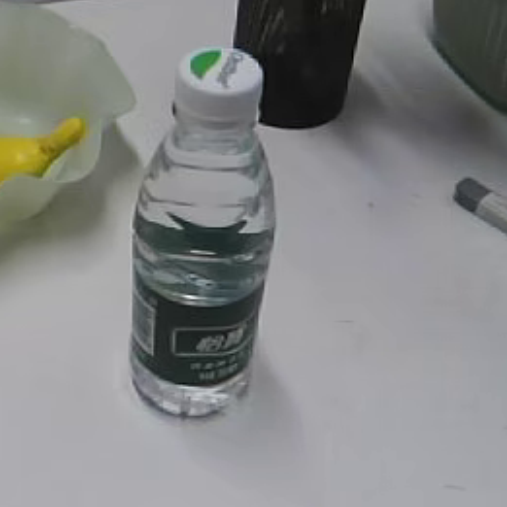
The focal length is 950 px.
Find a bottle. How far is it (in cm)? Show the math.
Pixel: (202, 261)
Edges: (132, 230), (274, 233)
Span in pixels = sqrt((274 - 132)^2 + (233 - 230)^2) = 142 px
True span: about 5.7 cm
Distance from the camera = focal length * true span / span in pixels = 950 * 5.7 / 142 = 38.1 cm
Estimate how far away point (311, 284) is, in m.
0.52
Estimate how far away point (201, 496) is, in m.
0.42
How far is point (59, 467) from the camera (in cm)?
42.5
